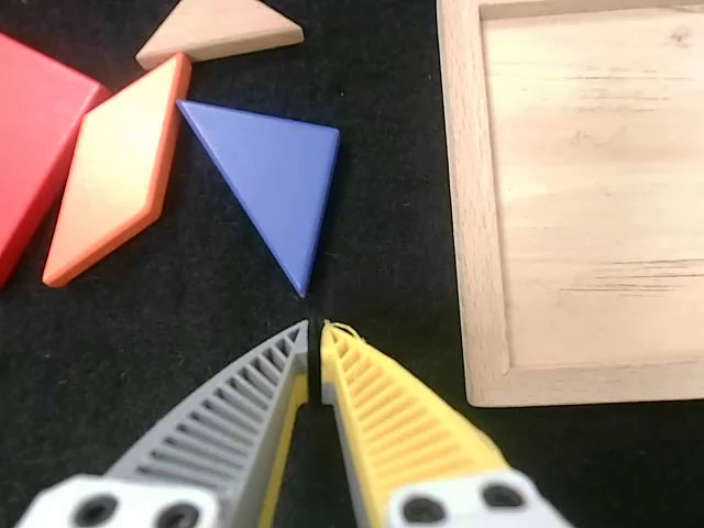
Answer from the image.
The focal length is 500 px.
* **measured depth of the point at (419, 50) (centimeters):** 14.7
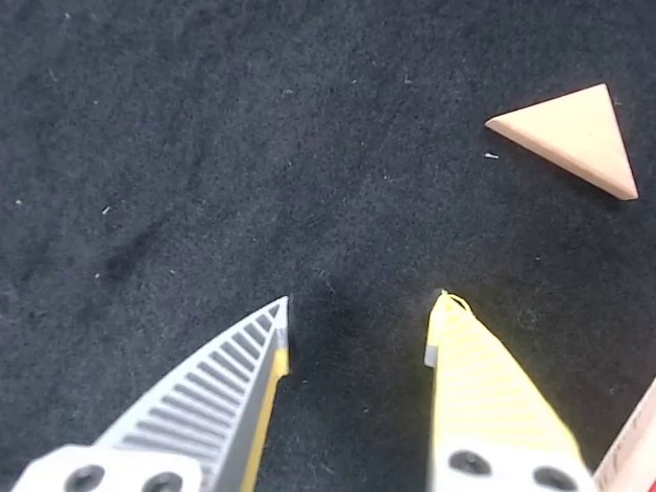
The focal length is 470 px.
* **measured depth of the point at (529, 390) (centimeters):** 10.0
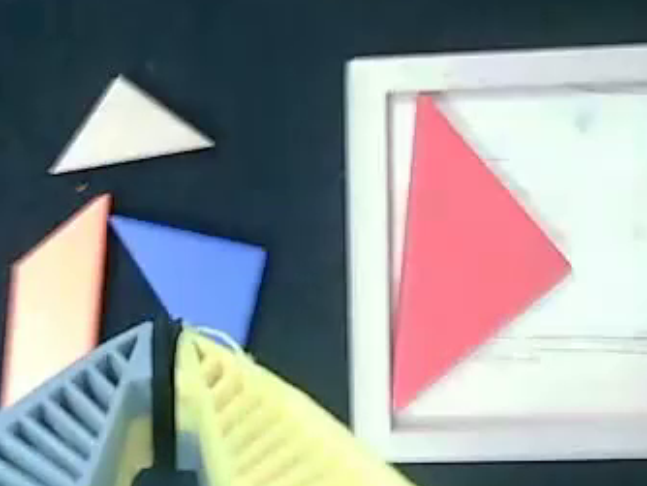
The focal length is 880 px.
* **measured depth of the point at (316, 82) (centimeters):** 25.8
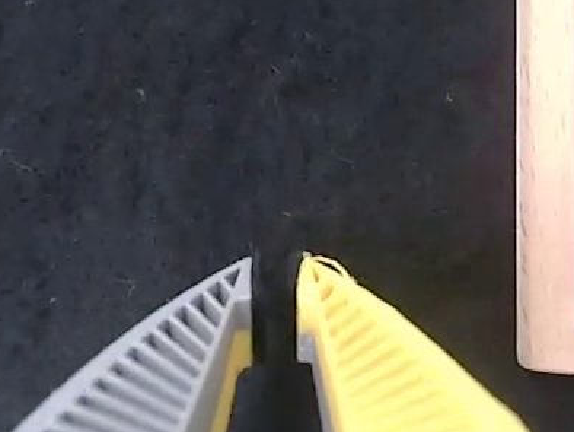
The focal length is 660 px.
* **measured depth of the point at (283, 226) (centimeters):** 13.7
